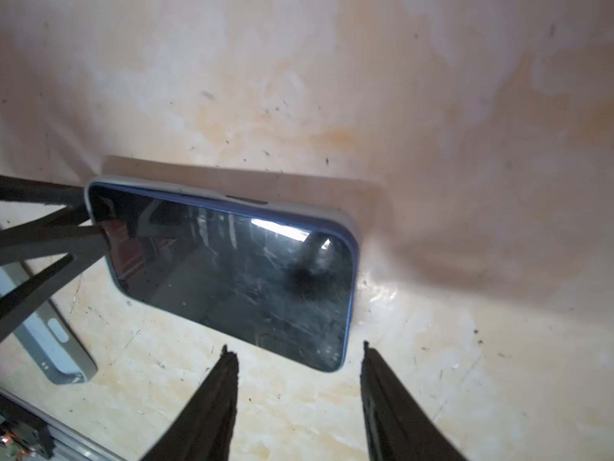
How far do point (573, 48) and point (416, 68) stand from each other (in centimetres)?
4.1

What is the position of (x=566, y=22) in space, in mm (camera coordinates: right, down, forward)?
(71, -54, 72)

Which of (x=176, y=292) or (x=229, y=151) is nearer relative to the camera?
(x=229, y=151)

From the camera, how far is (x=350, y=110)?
9.5 centimetres

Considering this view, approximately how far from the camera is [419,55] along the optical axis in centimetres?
8.3

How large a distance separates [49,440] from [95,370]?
9.16 inches

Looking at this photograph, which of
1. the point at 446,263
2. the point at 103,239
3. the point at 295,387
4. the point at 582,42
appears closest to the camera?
the point at 582,42

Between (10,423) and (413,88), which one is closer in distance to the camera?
(413,88)

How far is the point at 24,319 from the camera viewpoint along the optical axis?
12.0 centimetres

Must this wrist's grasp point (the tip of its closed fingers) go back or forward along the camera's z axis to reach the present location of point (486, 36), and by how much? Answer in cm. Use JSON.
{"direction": "back", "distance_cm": 1.8}

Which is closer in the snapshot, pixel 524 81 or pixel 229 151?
pixel 524 81

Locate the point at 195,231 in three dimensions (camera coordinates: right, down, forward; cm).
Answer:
(-5.0, 0.0, 11.5)

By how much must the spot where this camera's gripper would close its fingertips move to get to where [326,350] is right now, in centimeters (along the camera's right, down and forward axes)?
(1.2, 0.1, 2.0)

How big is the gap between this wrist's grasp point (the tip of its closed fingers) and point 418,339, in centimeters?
6.2

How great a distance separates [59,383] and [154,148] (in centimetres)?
27.8

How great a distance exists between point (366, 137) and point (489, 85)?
39 mm

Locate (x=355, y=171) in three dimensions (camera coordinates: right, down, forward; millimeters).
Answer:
(19, -22, 102)

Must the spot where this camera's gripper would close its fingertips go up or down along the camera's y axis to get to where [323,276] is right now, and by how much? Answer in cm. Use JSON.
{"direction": "up", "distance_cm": 3.2}

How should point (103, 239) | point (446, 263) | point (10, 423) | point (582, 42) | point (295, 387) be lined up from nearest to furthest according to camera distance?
point (582, 42), point (446, 263), point (103, 239), point (295, 387), point (10, 423)

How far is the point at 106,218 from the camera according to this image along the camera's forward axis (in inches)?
5.26

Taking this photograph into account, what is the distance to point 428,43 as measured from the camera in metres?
0.08

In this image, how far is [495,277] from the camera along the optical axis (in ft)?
0.34

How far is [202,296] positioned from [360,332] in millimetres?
81

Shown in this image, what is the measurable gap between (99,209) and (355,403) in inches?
6.80

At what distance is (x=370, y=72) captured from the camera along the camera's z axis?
0.09 metres

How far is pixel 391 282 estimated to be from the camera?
11.6 centimetres

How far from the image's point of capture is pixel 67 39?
0.383 feet
